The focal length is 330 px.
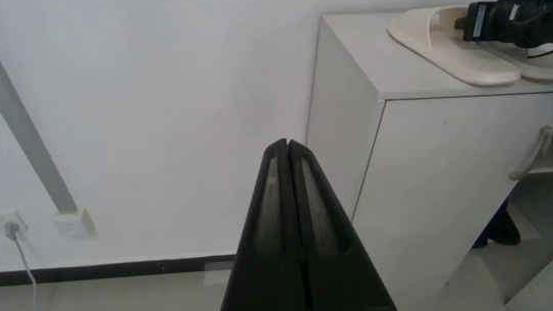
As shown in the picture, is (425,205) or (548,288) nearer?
(425,205)

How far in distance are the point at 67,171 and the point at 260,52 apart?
19.48 inches

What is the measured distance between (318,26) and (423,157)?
11.84 inches

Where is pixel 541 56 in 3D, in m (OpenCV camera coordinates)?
(0.322, -0.120, 0.426)

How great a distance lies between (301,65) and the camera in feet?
2.060

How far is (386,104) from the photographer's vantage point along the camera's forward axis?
1.178ft

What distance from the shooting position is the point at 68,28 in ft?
1.745

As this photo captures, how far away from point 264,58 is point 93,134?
1.233 ft

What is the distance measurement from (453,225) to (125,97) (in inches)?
24.14

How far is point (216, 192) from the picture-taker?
2.659 feet

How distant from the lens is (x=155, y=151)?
70.9cm

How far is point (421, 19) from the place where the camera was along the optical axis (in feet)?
1.482

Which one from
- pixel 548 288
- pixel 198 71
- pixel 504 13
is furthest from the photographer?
pixel 548 288

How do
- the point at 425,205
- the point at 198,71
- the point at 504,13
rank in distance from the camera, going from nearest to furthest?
the point at 504,13
the point at 425,205
the point at 198,71

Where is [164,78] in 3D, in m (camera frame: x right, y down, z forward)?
(-0.206, -0.142, 0.608)

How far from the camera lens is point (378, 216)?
0.483m

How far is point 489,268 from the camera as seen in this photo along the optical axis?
901 millimetres

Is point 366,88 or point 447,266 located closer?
point 366,88

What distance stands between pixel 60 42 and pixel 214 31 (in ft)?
0.840

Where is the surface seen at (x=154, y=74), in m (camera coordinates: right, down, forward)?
(-0.223, -0.146, 0.601)

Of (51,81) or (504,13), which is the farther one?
(51,81)

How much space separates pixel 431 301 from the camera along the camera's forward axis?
0.742m

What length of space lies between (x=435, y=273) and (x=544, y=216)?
29.8 centimetres
